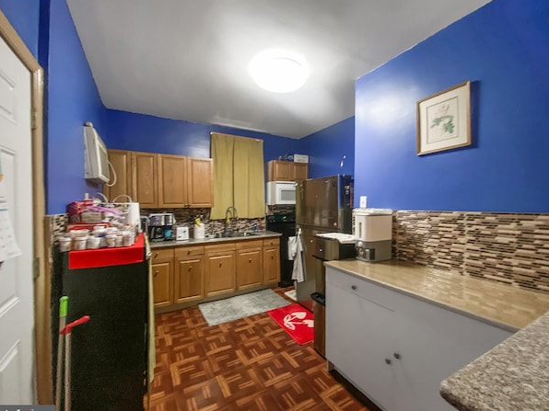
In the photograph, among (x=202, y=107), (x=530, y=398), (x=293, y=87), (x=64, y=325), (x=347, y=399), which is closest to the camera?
(x=530, y=398)

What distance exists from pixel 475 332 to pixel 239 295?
2.89 meters

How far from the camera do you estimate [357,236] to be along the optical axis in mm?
1890

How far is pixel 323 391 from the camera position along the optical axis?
1590 mm

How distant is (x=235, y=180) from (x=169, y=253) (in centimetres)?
158

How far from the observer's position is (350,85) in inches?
95.7

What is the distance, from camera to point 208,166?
345 centimetres

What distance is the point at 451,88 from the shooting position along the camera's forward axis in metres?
1.58

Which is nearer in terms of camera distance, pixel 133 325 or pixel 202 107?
pixel 133 325

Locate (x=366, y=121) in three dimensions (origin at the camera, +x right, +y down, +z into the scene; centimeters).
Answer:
(94, -85, 223)

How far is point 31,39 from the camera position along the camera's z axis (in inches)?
44.3

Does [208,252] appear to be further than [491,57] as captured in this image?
Yes

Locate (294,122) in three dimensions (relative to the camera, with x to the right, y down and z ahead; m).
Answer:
(0.33, -1.35, 3.60)

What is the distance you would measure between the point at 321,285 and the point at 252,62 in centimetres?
220

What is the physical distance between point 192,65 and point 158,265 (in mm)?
2311

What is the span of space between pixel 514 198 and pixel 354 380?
1599 mm

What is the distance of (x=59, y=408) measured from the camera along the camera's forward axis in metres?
1.07

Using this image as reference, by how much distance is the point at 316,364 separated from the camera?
186cm

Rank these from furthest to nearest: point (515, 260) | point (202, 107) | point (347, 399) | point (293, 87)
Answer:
1. point (202, 107)
2. point (293, 87)
3. point (347, 399)
4. point (515, 260)

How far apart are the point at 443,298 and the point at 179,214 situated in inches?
132

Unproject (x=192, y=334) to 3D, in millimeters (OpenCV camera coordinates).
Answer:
(-876, 1393, 2361)

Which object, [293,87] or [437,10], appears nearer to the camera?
[437,10]

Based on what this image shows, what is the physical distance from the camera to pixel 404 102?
6.25ft
